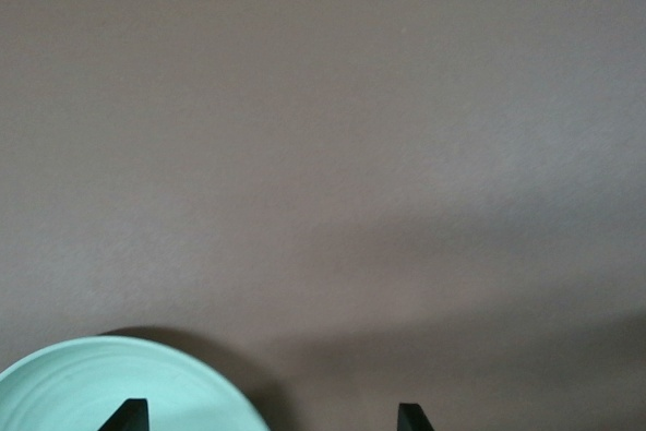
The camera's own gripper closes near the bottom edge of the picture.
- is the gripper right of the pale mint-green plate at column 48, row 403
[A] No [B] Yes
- B
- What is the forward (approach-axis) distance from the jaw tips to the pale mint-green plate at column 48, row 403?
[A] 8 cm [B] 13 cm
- A
